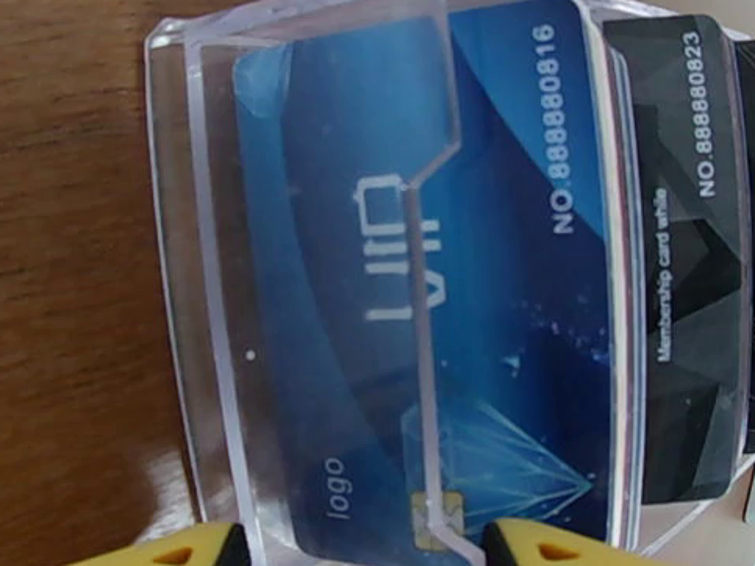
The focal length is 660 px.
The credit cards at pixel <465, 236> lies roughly 0.05 meters from the fingertips.
